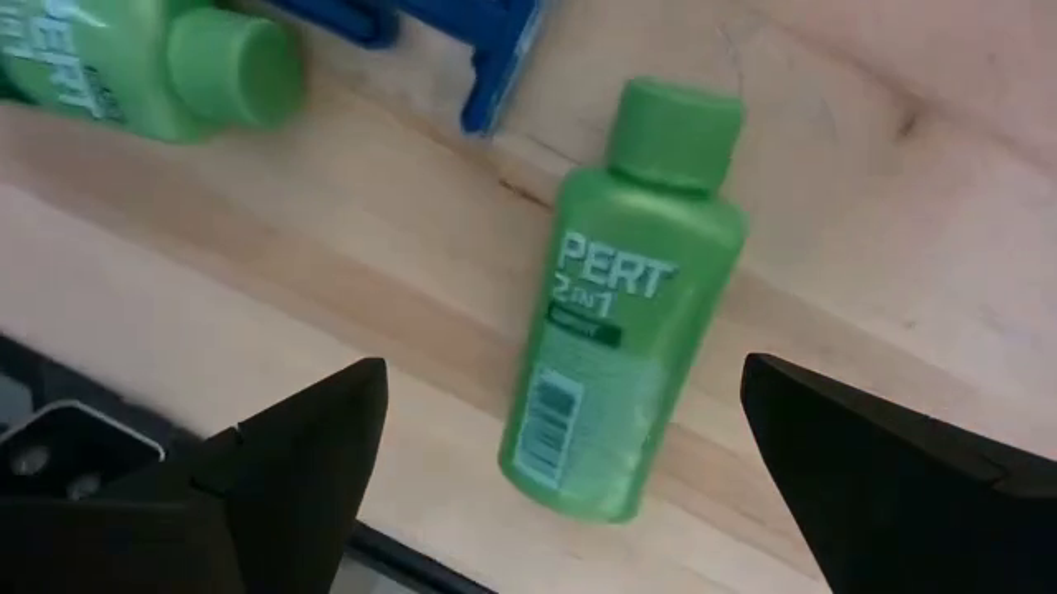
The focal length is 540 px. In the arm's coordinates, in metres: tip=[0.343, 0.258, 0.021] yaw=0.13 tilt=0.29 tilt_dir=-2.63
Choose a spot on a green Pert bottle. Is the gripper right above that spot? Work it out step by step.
Green Pert bottle: pixel (648, 240)
Going straight down, the gripper lands at: (581, 374)
Gap right in the image ~ 0.011 m
Gap up in the image ~ 0.030 m
Image right, in the arm's axes = (cos(yaw), sin(yaw)) = (cos(0.13), sin(0.13)) = (0.992, 0.130)
Image up, in the arm's axes = (-sin(yaw), cos(yaw)) = (-0.130, 0.992)
Move = gap right * image right + gap up * image up = 0.011 * (0.992, 0.130) + 0.030 * (-0.130, 0.992) = (0.007, 0.031) m
Goal = tip + move = (0.343, 0.258) + (0.007, 0.031) = (0.350, 0.289) m
Distance to move = sqrt(0.007**2 + 0.031**2) = 0.032 m
Lined up (within 0.02 m)? 0.032 >= 0.02, so no
